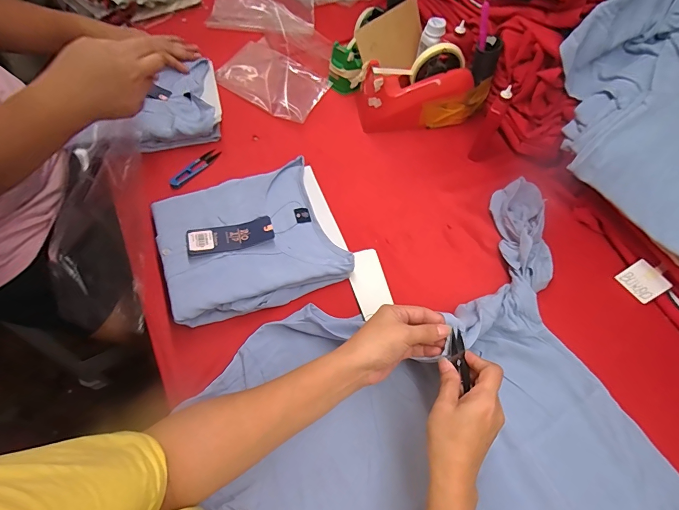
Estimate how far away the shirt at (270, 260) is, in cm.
52.4
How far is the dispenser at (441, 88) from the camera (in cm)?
61.0
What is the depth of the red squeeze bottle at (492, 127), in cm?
58.2
